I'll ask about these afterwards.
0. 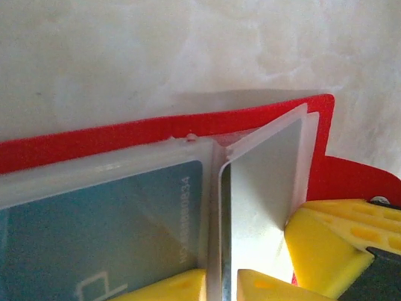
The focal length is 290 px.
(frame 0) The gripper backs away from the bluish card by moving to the right.
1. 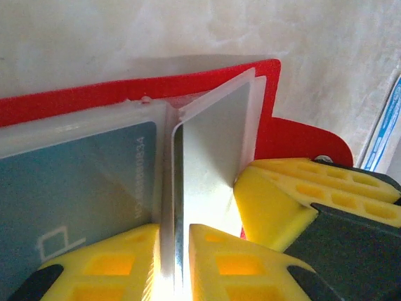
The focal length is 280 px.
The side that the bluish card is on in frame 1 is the left.
